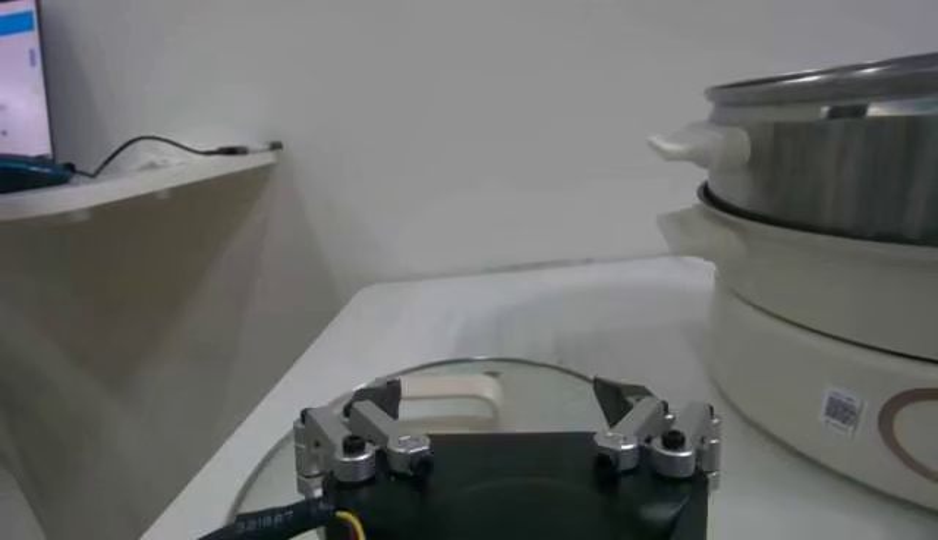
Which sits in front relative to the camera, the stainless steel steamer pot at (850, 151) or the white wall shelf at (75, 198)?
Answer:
the stainless steel steamer pot
